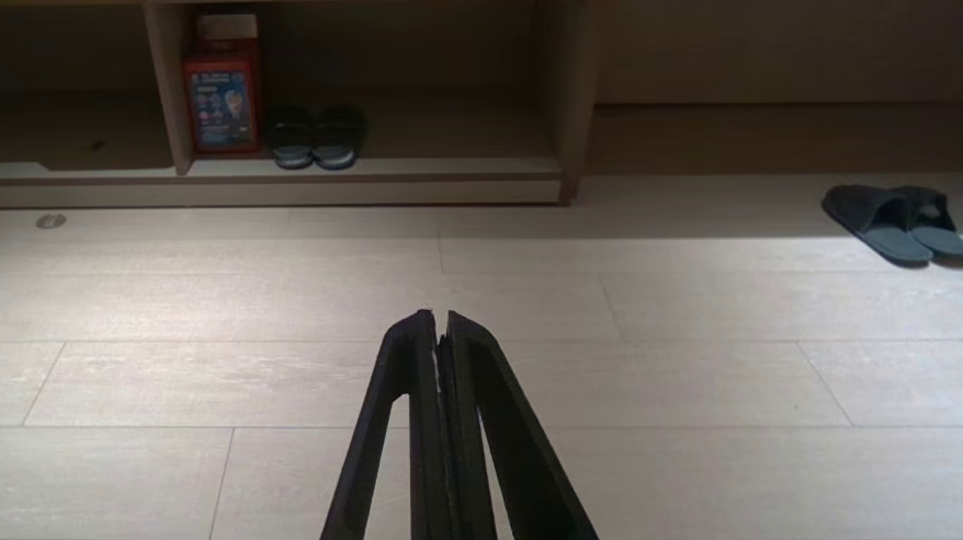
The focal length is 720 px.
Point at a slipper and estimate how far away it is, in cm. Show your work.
Location: (868, 208)
Edge pixels: (841, 186), (933, 257)
Apparent span = sqrt((933 - 841)^2 + (257 - 186)^2) = 116 px
Real span: about 23.0 cm
Depth = focal length * real span / apparent span = 720 * 23.0 / 116 = 142.8 cm
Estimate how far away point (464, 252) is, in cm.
138.0
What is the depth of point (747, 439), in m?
1.011
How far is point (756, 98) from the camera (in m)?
1.877
